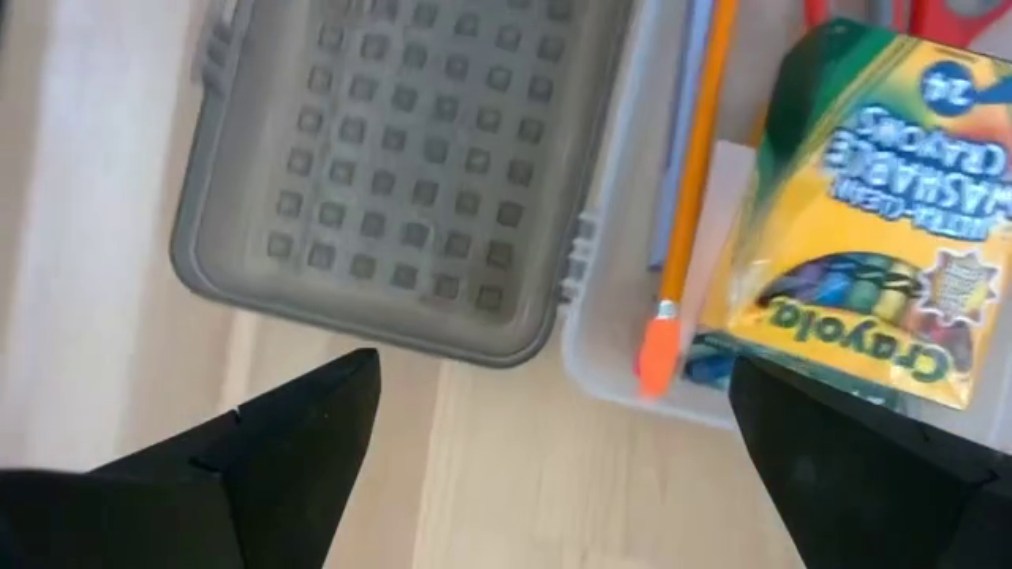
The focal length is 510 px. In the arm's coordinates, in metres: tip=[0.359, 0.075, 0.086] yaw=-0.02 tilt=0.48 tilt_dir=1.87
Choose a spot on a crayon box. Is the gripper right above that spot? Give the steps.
Crayon box: at (854, 222)
Going straight down, the gripper lands at: (572, 366)
Gap right in the picture ≈ 0.079 m
Gap up in the picture ≈ 0.042 m
Picture right, in the arm's axes = (cos(yaw), sin(yaw)) = (cos(-0.02), sin(-0.02)) = (1.000, -0.020)
Picture up, in the arm's axes = (-sin(yaw), cos(yaw)) = (0.020, 1.000)
Move = gap right · picture right + gap up · picture up = 0.079 · (1.000, -0.020) + 0.042 · (0.020, 1.000) = (0.080, 0.040) m
Target = tip + move = (0.359, 0.075) + (0.080, 0.040) = (0.439, 0.115) m
Distance to move = √(0.080² + 0.040²) = 0.089 m
Lined up (within 0.02 m)? 0.089 ≥ 0.02, so no
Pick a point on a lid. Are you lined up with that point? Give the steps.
Lid: at (405, 158)
Going straight down, the gripper lands at: (572, 366)
Gap right in the picture ≈ -0.068 m
Gap up in the picture ≈ 0.084 m
Picture right, in the arm's axes = (cos(yaw), sin(yaw)) = (cos(-0.02), sin(-0.02)) = (1.000, -0.020)
Picture up, in the arm's axes = (-sin(yaw), cos(yaw)) = (0.020, 1.000)
Move = gap right · picture right + gap up · picture up = -0.068 · (1.000, -0.020) + 0.084 · (0.020, 1.000) = (-0.066, 0.085) m
Target = tip + move = (0.359, 0.075) + (-0.066, 0.085) = (0.293, 0.160) m
Distance to move = √((-0.066)² + 0.085²) = 0.108 m
Lined up (within 0.02 m)? 0.108 ≥ 0.02, so no
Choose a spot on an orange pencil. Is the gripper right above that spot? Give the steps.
Orange pencil: at (693, 176)
Going straight down, the gripper lands at: (572, 366)
Gap right in the picture ≈ 0.043 m
Gap up in the picture ≈ 0.067 m
Picture right, in the arm's axes = (cos(yaw), sin(yaw)) = (cos(-0.02), sin(-0.02)) = (1.000, -0.020)
Picture up, in the arm's axes = (-sin(yaw), cos(yaw)) = (0.020, 1.000)
Move = gap right · picture right + gap up · picture up = 0.043 · (1.000, -0.020) + 0.067 · (0.020, 1.000) = (0.044, 0.066) m
Target = tip + move = (0.359, 0.075) + (0.044, 0.066) = (0.403, 0.141) m
Distance to move = √(0.044² + 0.066²) = 0.079 m
Lined up (within 0.02 m)? 0.079 ≥ 0.02, so no
